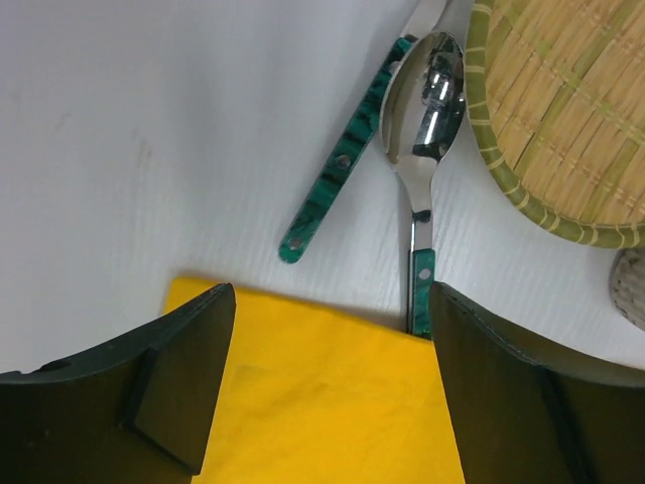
**To set a sponge in the same half of the image as the spoon @ (424, 105), should the robot put it in the left or right half?**
right

**Suppose a half-photo thumbnail must exclude the part of the woven plate @ (556, 68). Which half, left or right, should it show?**
left

